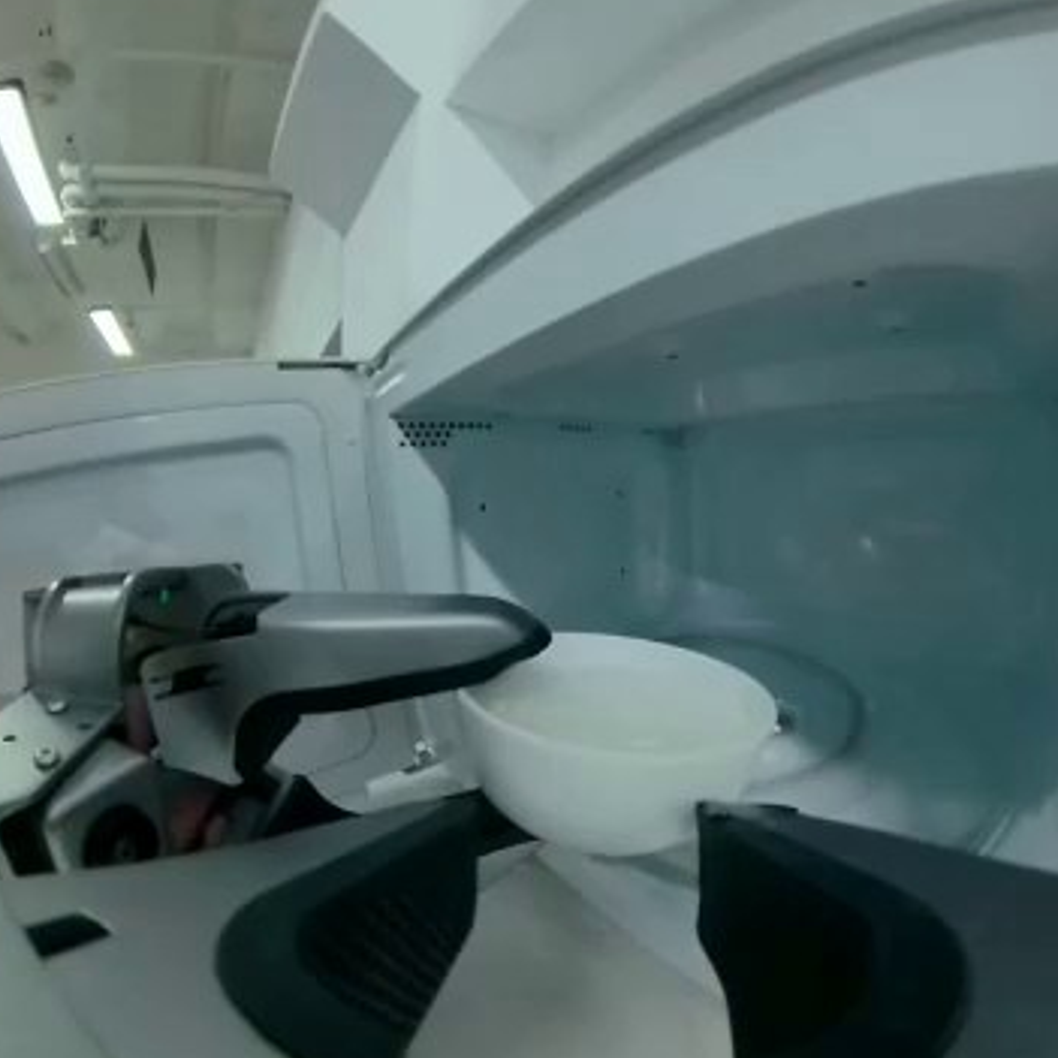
The real width of the white bowl is roughly 7.8 cm.
In this image, the depth of the white bowl is roughly 9.9 cm.
